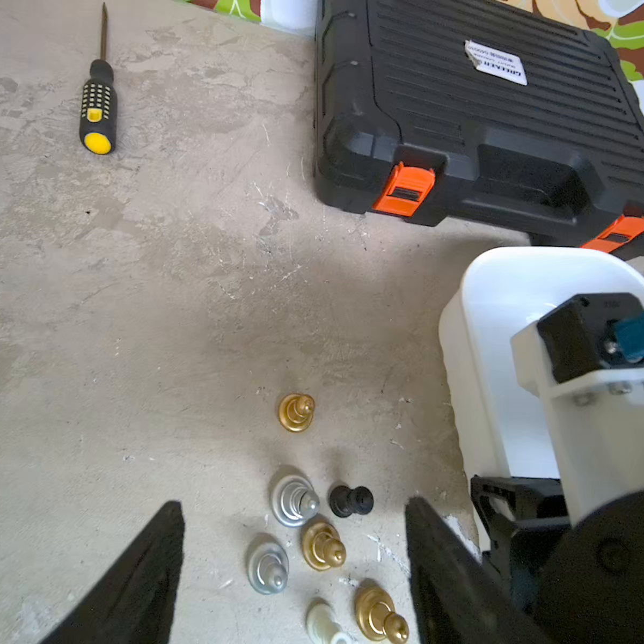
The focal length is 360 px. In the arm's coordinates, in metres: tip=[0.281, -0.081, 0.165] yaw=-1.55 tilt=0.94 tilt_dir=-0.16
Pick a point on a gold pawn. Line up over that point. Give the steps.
Gold pawn: pixel (383, 624)
Spot straight below the gripper: (241, 508)
Offset right in the picture ≈ 0.079 m
Offset up in the picture ≈ -0.054 m
Picture right, in the arm's axes = (cos(yaw), sin(yaw)) = (cos(-1.55), sin(-1.55)) = (0.021, -1.000)
Picture up, in the arm's axes = (-sin(yaw), cos(yaw)) = (1.000, 0.021)
Move = offset right · picture right + offset up · picture up = 0.079 · (0.021, -1.000) + (-0.054) · (1.000, 0.021) = (-0.052, -0.080) m
Goal = tip + move = (0.281, -0.081) + (-0.052, -0.080) = (0.229, -0.161) m
Length of the move = √((-0.052)² + (-0.080)²) = 0.095 m
Lined up before the move (within 0.02 m)? 0.095 ≥ 0.02, so no
